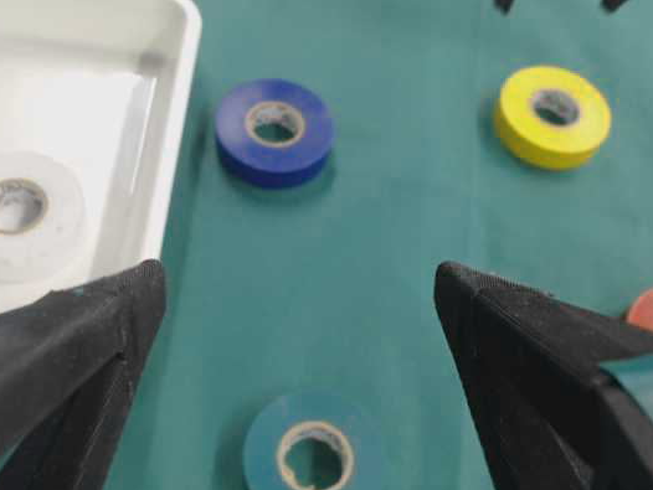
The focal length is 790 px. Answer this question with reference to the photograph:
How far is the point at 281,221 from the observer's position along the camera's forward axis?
0.48 meters

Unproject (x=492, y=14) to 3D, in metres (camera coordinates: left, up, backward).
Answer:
(-0.124, 0.172, -0.596)

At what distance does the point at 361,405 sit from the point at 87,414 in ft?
0.99

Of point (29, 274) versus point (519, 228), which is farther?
point (519, 228)

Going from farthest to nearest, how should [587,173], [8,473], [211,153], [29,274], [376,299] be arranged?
[587,173] > [211,153] > [376,299] > [29,274] > [8,473]

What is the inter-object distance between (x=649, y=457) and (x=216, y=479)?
0.33 metres

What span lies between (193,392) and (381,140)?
0.21 metres

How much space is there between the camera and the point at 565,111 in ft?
1.78

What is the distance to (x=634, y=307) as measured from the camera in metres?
0.46

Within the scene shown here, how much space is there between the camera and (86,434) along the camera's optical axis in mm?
131

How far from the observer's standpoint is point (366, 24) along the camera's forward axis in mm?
572

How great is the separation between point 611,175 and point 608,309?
0.10 metres

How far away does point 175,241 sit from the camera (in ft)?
1.51

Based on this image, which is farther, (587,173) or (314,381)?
(587,173)

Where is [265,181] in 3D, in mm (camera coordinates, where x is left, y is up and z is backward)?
(37, 39, -479)

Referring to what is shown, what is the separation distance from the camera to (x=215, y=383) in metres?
0.42

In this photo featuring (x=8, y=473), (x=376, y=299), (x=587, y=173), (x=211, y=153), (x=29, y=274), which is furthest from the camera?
(x=587, y=173)

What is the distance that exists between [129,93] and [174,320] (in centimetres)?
16.6

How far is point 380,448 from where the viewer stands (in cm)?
39.5

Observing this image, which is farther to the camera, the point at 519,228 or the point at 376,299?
the point at 519,228

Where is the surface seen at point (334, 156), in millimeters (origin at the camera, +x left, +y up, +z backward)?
(-5, 57, -508)

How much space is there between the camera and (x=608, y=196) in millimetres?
524

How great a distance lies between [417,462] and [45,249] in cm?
22.7
